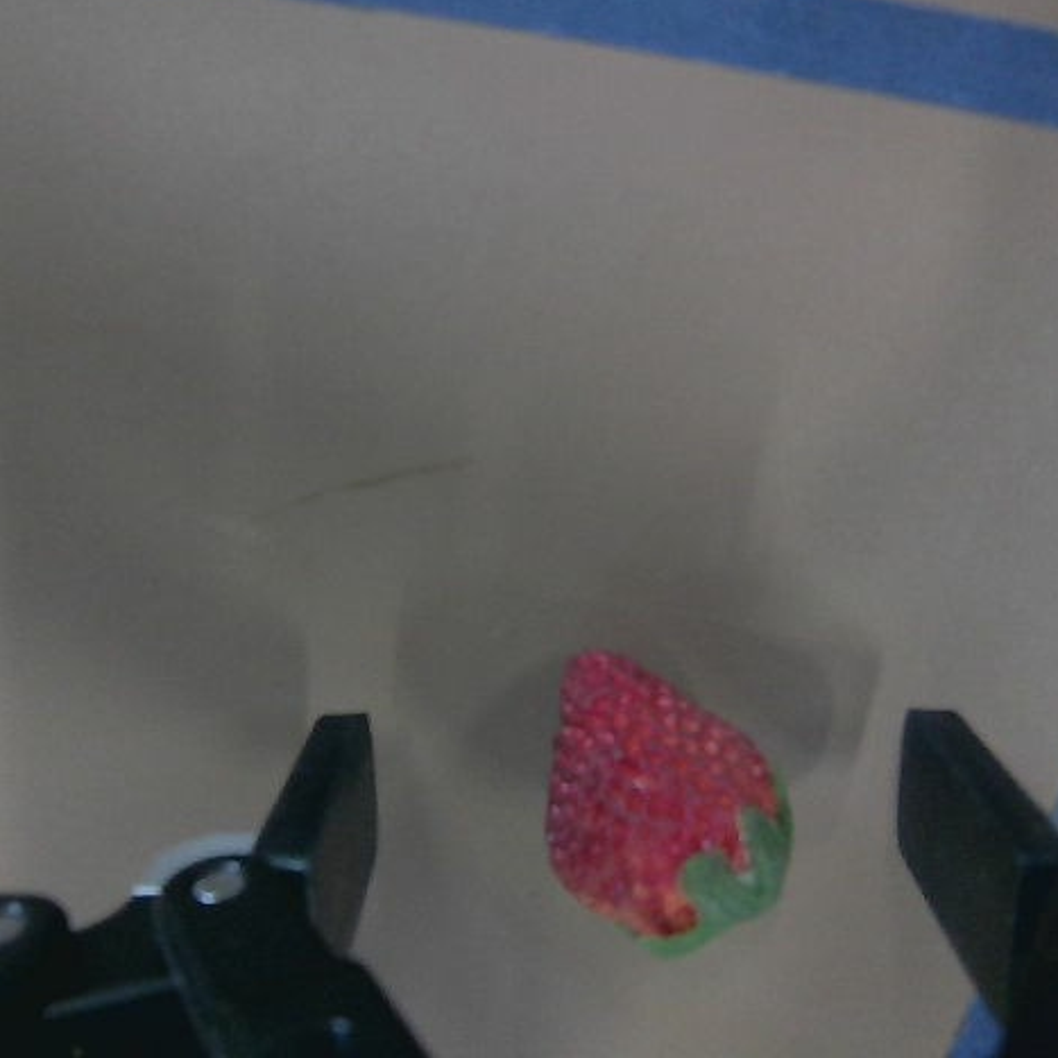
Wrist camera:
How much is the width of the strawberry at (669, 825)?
Around 1.3 inches.
